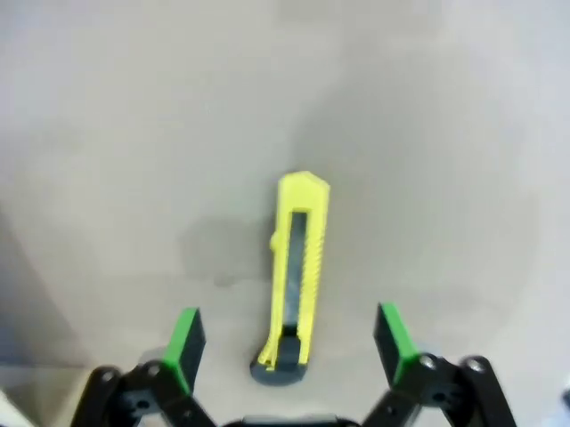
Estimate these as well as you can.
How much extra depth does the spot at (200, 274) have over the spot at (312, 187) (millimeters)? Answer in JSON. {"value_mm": 29}
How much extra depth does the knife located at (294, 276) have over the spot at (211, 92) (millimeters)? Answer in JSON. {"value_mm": 32}
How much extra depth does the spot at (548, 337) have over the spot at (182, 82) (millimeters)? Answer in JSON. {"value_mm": 67}
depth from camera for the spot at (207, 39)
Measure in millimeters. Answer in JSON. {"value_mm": 130}
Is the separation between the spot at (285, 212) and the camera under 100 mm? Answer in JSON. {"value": false}
